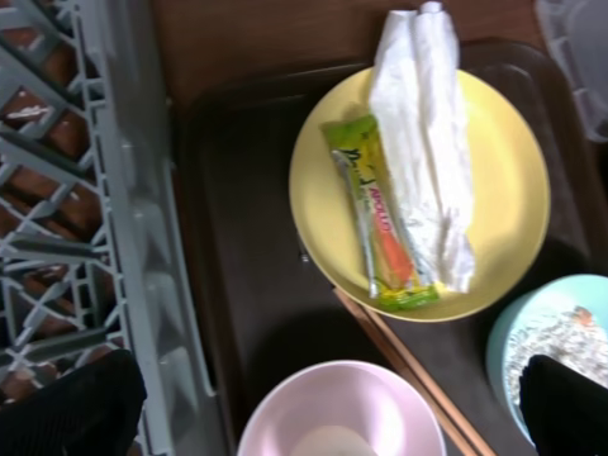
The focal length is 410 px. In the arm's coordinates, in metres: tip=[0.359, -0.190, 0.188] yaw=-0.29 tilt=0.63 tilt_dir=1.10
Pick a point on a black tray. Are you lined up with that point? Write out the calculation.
Black tray: at (279, 324)
Going straight down, the gripper lands at: (292, 323)
Offset right in the picture ≈ -0.008 m
Offset up in the picture ≈ 0.000 m
Picture right, in the arm's axes = (cos(yaw), sin(yaw)) = (cos(-0.29), sin(-0.29)) = (0.958, -0.286)
Picture up, in the arm's axes = (-sin(yaw), cos(yaw)) = (0.286, 0.958)
Move = offset right × picture right + offset up × picture up = -0.008 × (0.958, -0.286) + 0.000 × (0.286, 0.958) = (-0.008, 0.002) m
Target = tip + move = (0.359, -0.190) + (-0.008, 0.002) = (0.351, -0.188) m
Length of the move = √((-0.008)² + 0.002²) = 0.008 m
Lined up (within 0.02 m)? 0.008 < 0.02, so yes
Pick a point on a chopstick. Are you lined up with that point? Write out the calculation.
Chopstick: at (461, 432)
Going straight down, the gripper lands at: (292, 323)
Offset right in the picture ≈ 0.119 m
Offset up in the picture ≈ -0.075 m
Picture right, in the arm's axes = (cos(yaw), sin(yaw)) = (cos(-0.29), sin(-0.29)) = (0.958, -0.286)
Picture up, in the arm's axes = (-sin(yaw), cos(yaw)) = (0.286, 0.958)
Move = offset right × picture right + offset up × picture up = 0.119 × (0.958, -0.286) + (-0.075) × (0.286, 0.958) = (0.093, -0.106) m
Target = tip + move = (0.359, -0.190) + (0.093, -0.106) = (0.452, -0.296) m
Length of the move = √(0.093² + (-0.106)²) = 0.141 m
Lined up (within 0.02 m)? 0.141 ≥ 0.02, so no
